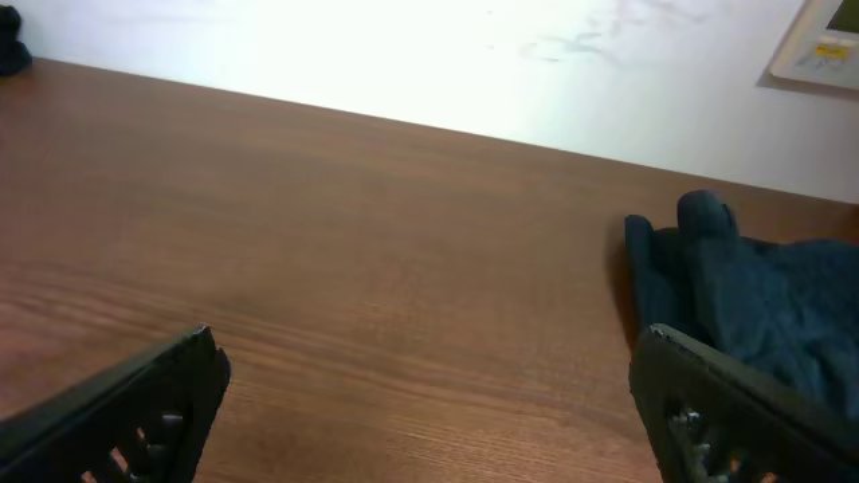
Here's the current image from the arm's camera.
Prompt: Check whether the navy cloth near <759, 297> sits less than 46 cm away from the jaw tips.
Response: Yes.

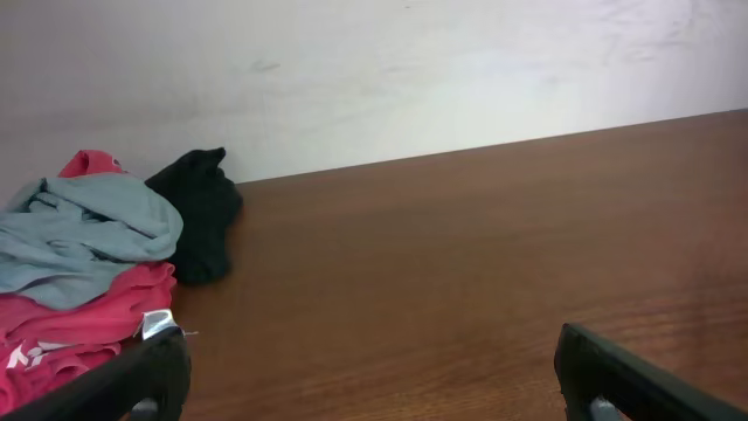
Prompt: Check whether the cloth near <89, 223> sits less than 20 cm away from the jaw tips.
Response: No.

